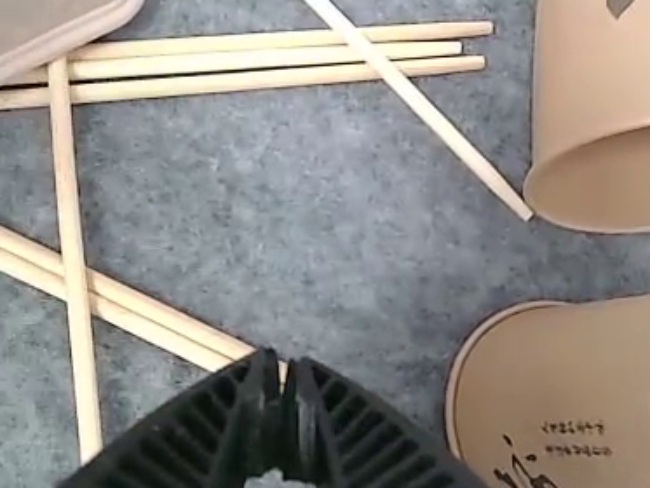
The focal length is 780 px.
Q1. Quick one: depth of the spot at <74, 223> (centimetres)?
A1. 21.8 centimetres.

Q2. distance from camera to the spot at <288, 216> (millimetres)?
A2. 240 millimetres.

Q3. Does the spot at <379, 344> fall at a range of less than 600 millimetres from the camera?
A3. Yes.

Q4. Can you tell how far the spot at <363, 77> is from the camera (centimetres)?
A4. 25.5 centimetres.

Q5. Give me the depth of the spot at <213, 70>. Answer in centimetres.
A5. 24.6 centimetres.

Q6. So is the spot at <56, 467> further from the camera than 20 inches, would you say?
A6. No.

